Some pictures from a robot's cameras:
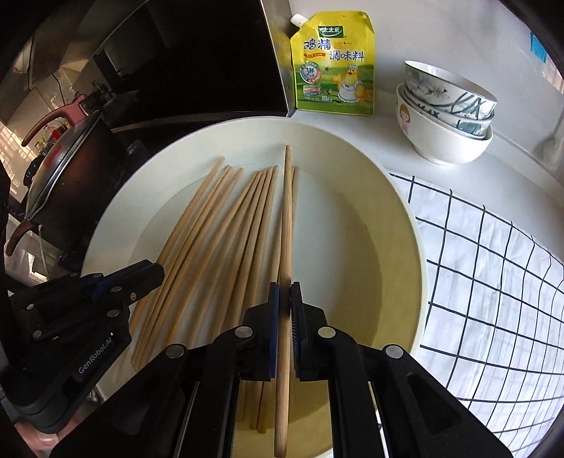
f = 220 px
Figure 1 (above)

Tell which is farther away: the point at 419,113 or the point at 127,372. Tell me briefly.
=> Probably the point at 419,113.
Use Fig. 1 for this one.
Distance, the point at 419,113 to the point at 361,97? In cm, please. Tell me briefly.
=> Around 12.5 centimeters.
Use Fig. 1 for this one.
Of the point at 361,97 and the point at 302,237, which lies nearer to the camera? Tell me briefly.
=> Pretty sure it's the point at 302,237.
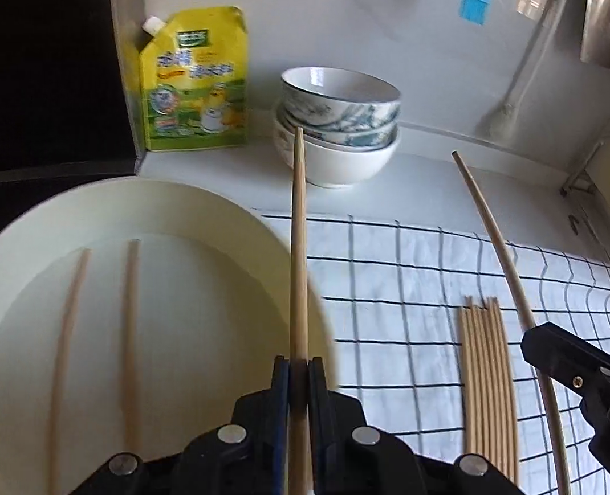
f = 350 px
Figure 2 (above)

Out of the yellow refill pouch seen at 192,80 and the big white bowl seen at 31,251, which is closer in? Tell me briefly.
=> The big white bowl is nearer.
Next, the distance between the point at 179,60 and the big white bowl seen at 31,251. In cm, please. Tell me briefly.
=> Around 25.5 centimeters, point to point.
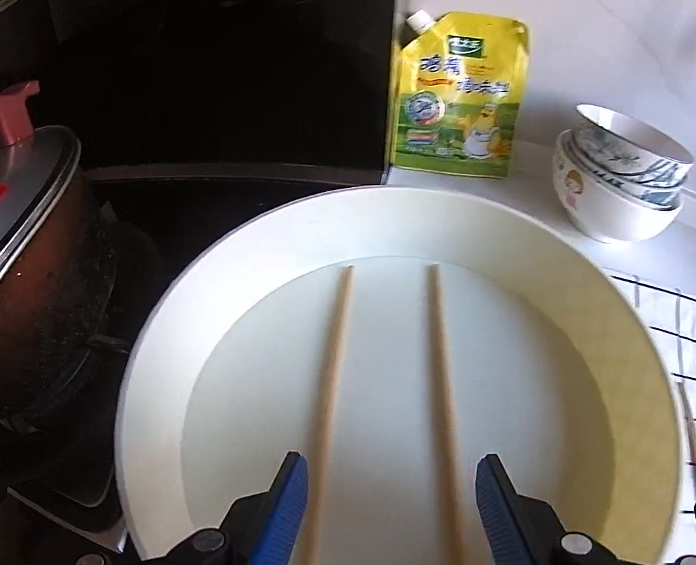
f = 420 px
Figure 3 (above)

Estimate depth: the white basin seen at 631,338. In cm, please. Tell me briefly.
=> 20.0 centimeters, roughly.
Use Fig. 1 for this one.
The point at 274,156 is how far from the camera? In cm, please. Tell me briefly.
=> The depth is 20.8 centimeters.
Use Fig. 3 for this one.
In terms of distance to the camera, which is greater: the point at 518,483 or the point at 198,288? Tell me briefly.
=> The more distant is the point at 198,288.
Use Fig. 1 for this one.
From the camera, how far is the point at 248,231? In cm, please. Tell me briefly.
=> Maybe 18.8 centimeters.
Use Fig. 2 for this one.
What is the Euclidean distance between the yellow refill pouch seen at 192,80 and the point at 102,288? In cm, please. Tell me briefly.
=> Just about 25.3 centimeters.
